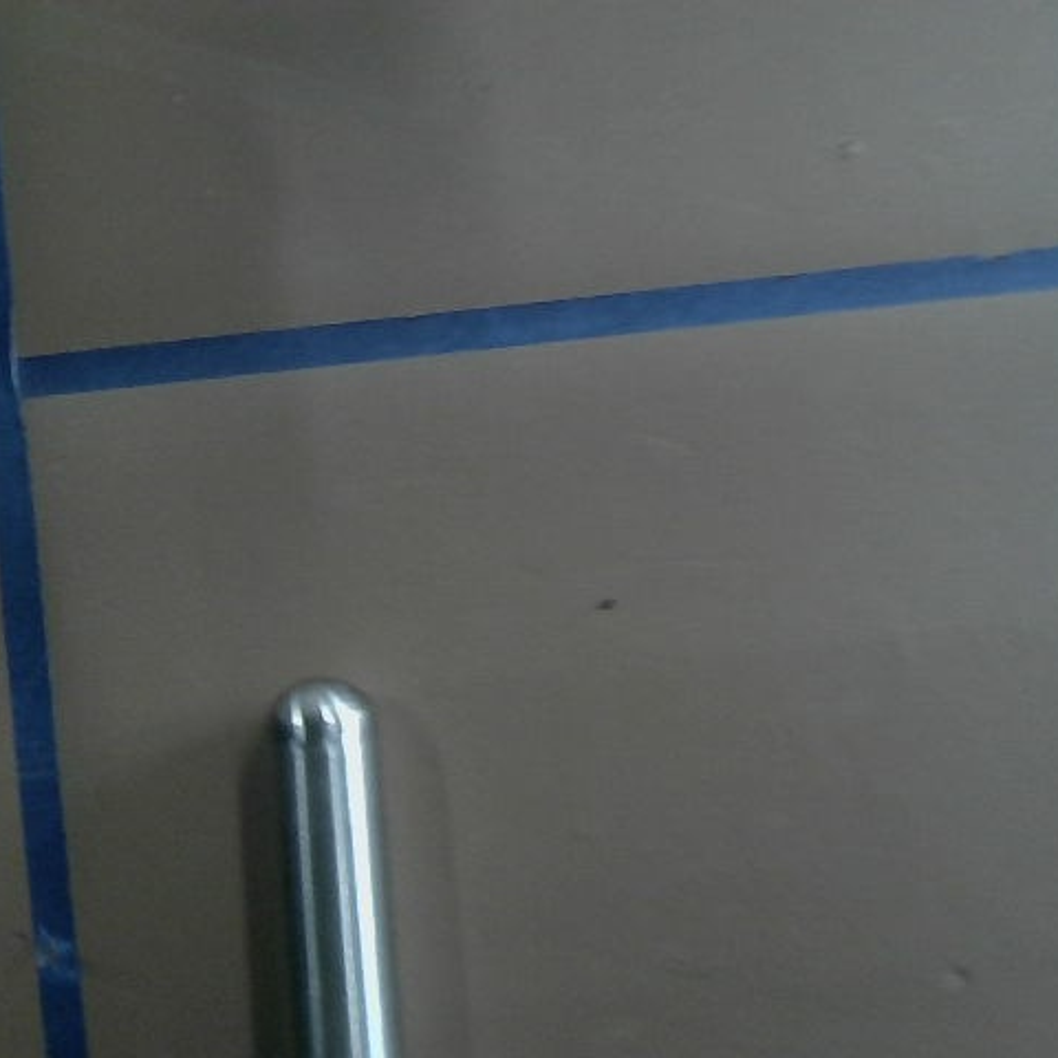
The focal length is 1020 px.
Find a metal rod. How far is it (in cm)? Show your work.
Location: (322, 717)
Endpoints: (293, 873), (383, 867)
Apparent size = sqrt((383 - 293)^2 + (873 - 867)^2) = 90 px
Actual size: about 2.1 cm
Depth = focal length * actual size / apparent size = 1020 * 2.1 / 90 = 23.8 cm
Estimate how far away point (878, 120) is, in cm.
24.0
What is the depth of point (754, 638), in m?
0.237
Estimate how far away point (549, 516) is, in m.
0.239
